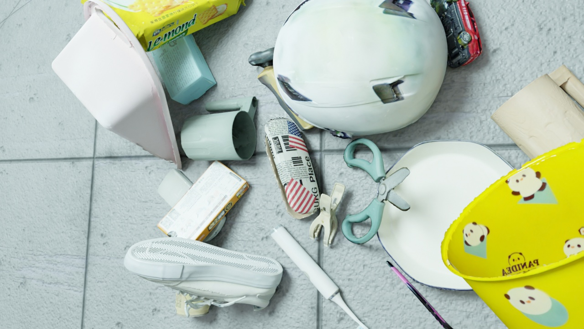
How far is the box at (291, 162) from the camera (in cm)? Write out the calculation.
Edges: (275, 118), (309, 216)
Physical size across the line of sight ≈ 16.3 cm
Size in the image = √((309 − 275)² + (216 − 118)²) = 104 px
Focal length ≈ 420 px
Distance from the camera = focal length × physical size ÷ size in the image = 420 × 16.3 ÷ 104 = 65.8 cm
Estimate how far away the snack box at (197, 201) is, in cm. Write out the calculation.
Edges: (224, 165), (168, 236)
Physical size across the line of sight ≈ 15.4 cm
Size in the image = √((224 − 168)² + (236 − 165)²) = 90 px
Distance from the camera = focal length × physical size ÷ size in the image = 420 × 15.4 ÷ 90 = 71.9 cm
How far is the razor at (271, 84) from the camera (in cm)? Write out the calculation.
Edges: (260, 51), (301, 130)
Physical size across the line of sight ≈ 14.8 cm
Size in the image = √((301 − 260)² + (130 − 51)²) = 89 px
Distance from the camera = focal length × physical size ÷ size in the image = 420 × 14.8 ÷ 89 = 69.8 cm
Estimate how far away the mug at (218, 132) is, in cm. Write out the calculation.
Edges: (181, 130), (256, 130)
Physical size across the line of sight ≈ 13.1 cm
Size in the image = 256 − 181 = 75 px
Distance from the camera = focal length × physical size ÷ size in the image = 420 × 13.1 ÷ 75 = 73.4 cm
